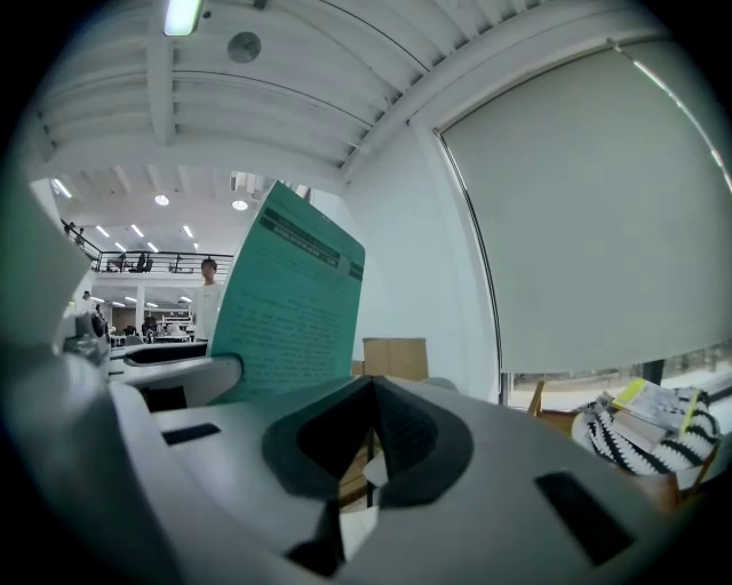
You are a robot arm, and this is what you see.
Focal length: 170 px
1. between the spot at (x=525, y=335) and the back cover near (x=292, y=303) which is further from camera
The spot at (x=525, y=335) lies farther out.
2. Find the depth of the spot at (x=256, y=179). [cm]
The spot at (x=256, y=179) sits about 406.8 centimeters away.
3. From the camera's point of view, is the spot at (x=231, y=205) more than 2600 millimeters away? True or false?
true
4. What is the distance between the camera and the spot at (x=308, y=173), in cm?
Maybe 155.2 centimeters.
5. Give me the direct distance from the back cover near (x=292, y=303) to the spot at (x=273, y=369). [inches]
Around 2.7 inches, point to point.
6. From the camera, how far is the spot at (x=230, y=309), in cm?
12.5 centimeters from the camera.
